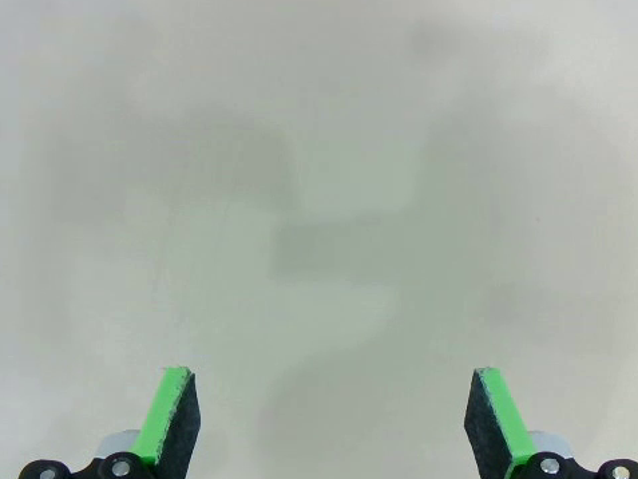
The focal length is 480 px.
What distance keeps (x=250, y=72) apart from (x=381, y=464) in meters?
0.234

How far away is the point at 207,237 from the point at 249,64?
96mm

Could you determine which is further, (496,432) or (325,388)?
(325,388)

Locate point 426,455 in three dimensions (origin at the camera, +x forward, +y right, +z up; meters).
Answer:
(0.261, 0.063, -0.128)

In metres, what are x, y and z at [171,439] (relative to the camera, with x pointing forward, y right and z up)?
(0.102, -0.035, -0.046)

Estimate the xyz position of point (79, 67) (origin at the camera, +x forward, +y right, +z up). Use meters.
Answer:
(0.243, -0.139, 0.100)

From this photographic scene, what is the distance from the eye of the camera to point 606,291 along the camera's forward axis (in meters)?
0.267

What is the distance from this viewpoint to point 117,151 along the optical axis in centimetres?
24.6

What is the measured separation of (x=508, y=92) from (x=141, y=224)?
8.70 inches

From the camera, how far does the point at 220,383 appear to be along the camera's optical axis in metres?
0.253

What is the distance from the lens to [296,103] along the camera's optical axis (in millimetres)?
252

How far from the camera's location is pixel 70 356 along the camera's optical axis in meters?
0.246

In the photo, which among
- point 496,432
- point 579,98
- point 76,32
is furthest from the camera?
point 579,98

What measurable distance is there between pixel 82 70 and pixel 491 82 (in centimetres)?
23.6

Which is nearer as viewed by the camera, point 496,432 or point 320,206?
point 496,432

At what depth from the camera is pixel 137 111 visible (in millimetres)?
246

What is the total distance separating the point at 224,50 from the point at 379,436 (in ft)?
0.768

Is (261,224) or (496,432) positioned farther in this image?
(261,224)

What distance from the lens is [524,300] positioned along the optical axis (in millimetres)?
263

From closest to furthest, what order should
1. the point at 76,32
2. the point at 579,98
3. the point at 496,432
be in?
the point at 496,432, the point at 76,32, the point at 579,98

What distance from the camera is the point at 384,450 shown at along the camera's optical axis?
10.22 inches

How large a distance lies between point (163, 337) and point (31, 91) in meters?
0.165

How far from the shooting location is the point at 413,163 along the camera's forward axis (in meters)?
0.256
